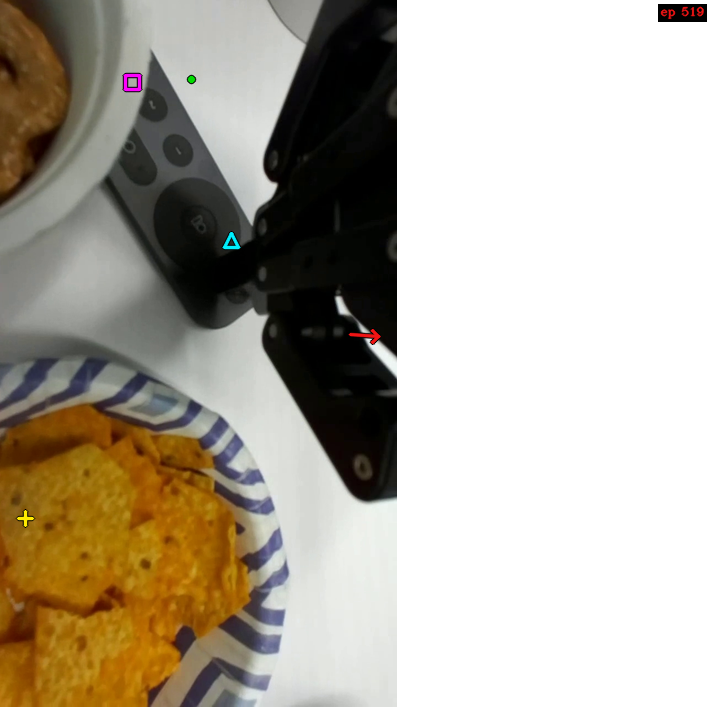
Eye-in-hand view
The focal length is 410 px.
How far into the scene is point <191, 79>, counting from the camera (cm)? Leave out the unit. 17.3
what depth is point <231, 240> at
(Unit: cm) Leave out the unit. 16.9
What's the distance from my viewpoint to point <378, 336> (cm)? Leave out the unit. 8.5
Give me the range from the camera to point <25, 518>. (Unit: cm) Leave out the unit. 11.8
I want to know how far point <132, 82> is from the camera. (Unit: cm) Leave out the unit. 10.3
